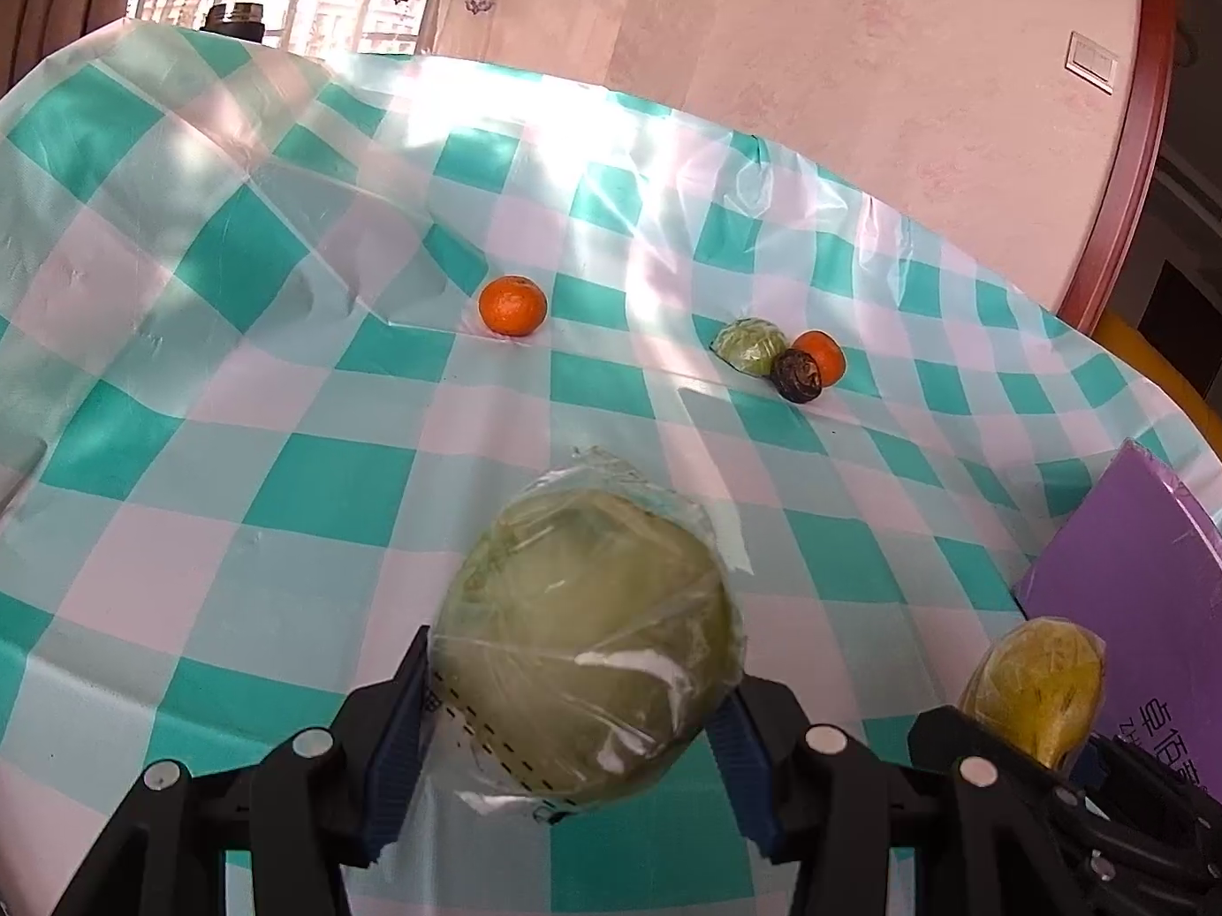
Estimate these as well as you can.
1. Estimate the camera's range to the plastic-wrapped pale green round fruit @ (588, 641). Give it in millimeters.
I'd estimate 89 millimeters.
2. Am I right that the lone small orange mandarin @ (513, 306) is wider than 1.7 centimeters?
Yes.
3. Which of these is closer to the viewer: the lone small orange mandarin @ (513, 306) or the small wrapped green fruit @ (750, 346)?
That would be the lone small orange mandarin.
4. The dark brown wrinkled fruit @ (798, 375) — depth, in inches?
Approximately 13.2 inches.
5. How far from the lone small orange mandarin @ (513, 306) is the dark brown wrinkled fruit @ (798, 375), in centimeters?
19.0 centimeters or so.
